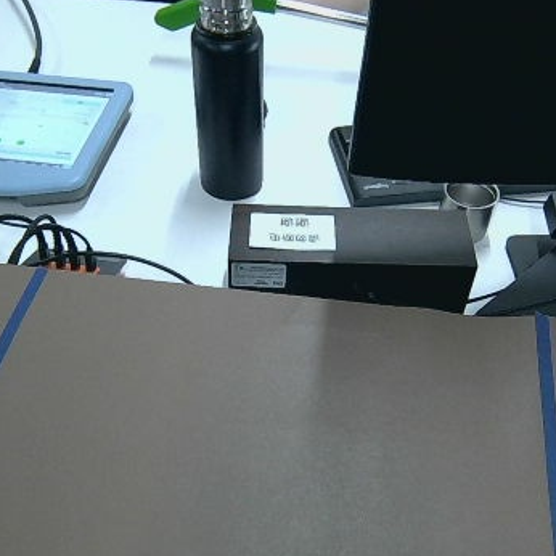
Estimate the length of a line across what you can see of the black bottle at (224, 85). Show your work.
Actual size ≈ 6.5 cm
Edges: (195, 85), (261, 85)
Size in the image = 261 − 195 = 66 px
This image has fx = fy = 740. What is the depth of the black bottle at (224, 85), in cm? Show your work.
Distance = focal length × actual size ÷ size in the image = 740 × 6.5 ÷ 66 = 72.9 cm
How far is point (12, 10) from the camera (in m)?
1.075
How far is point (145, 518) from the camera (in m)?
0.465
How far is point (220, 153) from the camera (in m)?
0.779
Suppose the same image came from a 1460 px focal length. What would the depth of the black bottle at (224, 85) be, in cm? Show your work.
Distance = focal length × actual size ÷ size in the image = 1460 × 6.5 ÷ 66 = 143.8 cm
